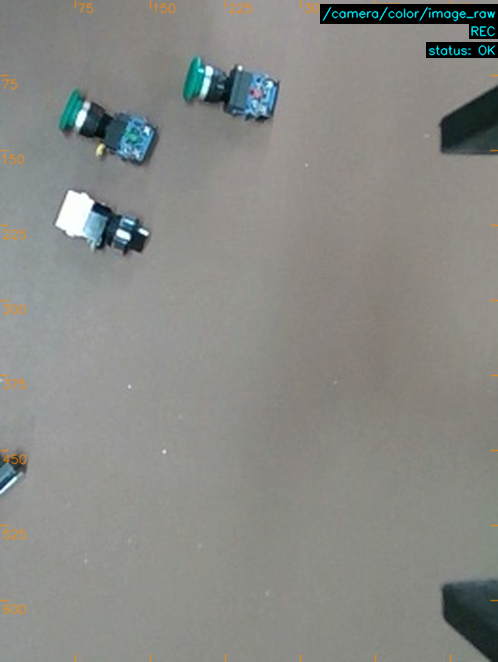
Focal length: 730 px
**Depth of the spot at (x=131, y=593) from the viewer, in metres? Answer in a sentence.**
The spot at (x=131, y=593) appears at a camera distance of 0.667 m.

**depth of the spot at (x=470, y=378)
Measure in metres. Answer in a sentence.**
Looking through the camera, the spot at (x=470, y=378) is about 0.718 m away.

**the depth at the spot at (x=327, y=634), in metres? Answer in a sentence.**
Looking through the camera, the spot at (x=327, y=634) is about 0.706 m away.

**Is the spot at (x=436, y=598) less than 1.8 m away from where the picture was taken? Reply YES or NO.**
YES

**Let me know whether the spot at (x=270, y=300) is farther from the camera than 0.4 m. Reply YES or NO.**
YES

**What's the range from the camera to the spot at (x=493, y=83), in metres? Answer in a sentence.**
From where the picture was taken, the spot at (x=493, y=83) is about 0.703 m away.

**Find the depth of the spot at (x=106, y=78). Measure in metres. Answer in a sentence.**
In camera coordinates, the spot at (x=106, y=78) has a depth of 0.632 m.

